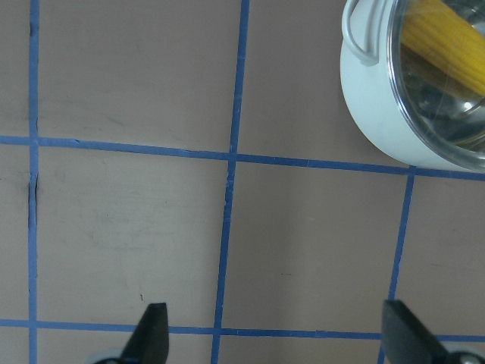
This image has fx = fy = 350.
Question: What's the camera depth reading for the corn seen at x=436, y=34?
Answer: 35.2 cm

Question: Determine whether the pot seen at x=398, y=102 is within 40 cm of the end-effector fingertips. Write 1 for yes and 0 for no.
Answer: 1

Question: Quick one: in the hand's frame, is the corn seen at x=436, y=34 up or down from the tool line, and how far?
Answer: Up: 18.6 cm

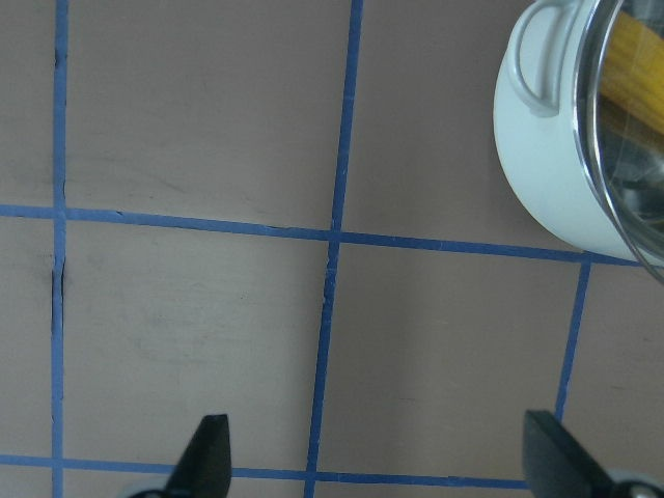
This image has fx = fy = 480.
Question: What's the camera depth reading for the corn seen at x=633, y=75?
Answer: 33.9 cm

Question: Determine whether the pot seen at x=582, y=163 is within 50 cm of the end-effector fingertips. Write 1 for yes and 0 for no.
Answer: 1

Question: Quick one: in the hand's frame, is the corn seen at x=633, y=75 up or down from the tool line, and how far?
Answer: Up: 16.2 cm

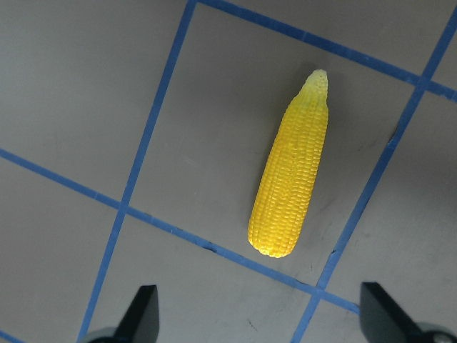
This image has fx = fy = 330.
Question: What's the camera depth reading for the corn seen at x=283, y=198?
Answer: 30.7 cm

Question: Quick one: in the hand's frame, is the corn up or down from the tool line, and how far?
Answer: Up: 1.8 cm

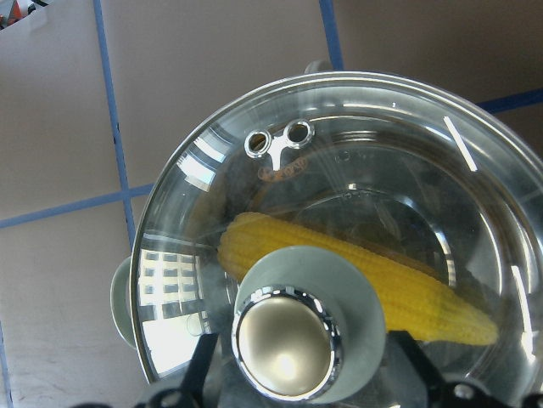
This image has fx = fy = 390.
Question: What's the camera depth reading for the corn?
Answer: 20.2 cm

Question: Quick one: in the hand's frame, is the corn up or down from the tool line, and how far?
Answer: Up: 0.2 cm

